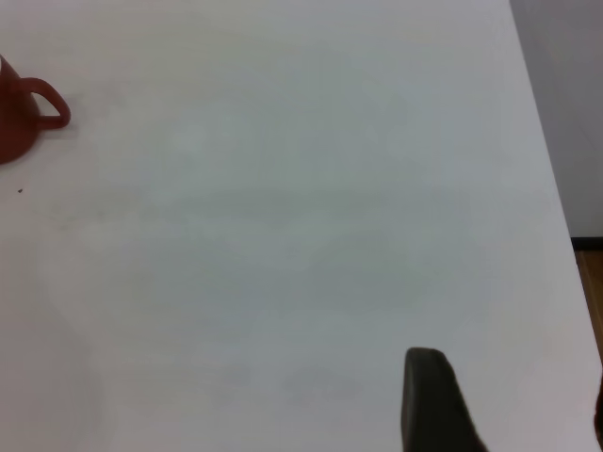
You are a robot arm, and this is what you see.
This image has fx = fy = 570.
**Check whether the spot at pixel column 75, row 375 lies at a greater depth than the red cup seen at column 14, row 123.**
No

**Check whether the spot at pixel column 363, row 40 lies at a greater depth than the spot at pixel column 554, row 29.**
No

**Check whether the spot at pixel column 288, row 340 lies at a greater depth than the spot at pixel column 527, row 23.**
No

**What is the distance between the camera and the spot at pixel column 304, row 404? Reply in plain English.**
It's roughly 18.7 inches from the lens.

**Can you tell how far the spot at pixel column 520, row 391 is from the camera? Reply in plain English.**
The camera is 19.2 inches from the spot at pixel column 520, row 391.

